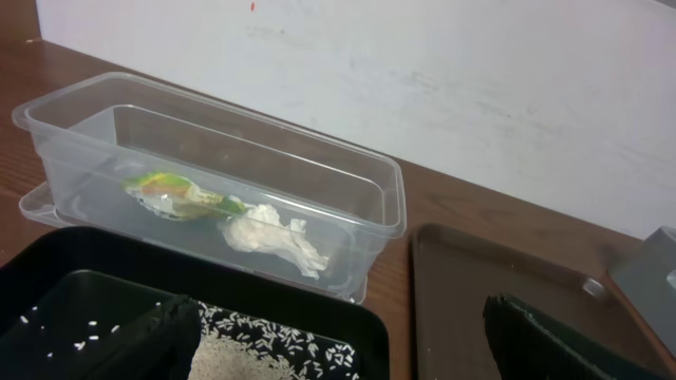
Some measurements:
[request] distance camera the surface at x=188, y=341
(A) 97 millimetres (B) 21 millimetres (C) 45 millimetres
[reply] (A) 97 millimetres
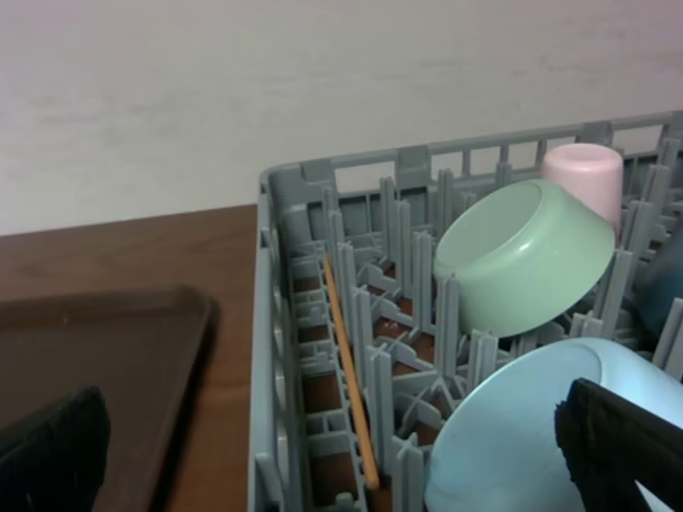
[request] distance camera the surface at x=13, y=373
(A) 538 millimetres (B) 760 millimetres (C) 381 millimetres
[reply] (C) 381 millimetres
